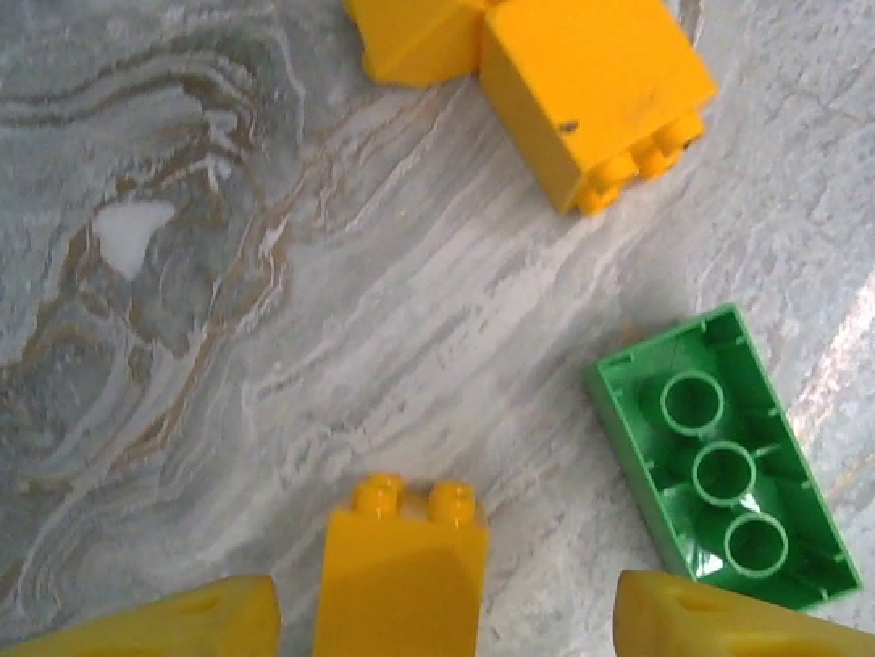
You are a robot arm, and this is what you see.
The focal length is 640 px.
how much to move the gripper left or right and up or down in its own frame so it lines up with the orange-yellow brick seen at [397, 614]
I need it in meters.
left: 0.009 m, down: 0.023 m
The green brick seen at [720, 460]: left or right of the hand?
right
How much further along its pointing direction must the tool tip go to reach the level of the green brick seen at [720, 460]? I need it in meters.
about 0.047 m
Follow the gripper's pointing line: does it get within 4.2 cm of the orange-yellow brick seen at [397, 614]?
yes
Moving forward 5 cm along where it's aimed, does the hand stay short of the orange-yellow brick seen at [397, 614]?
no
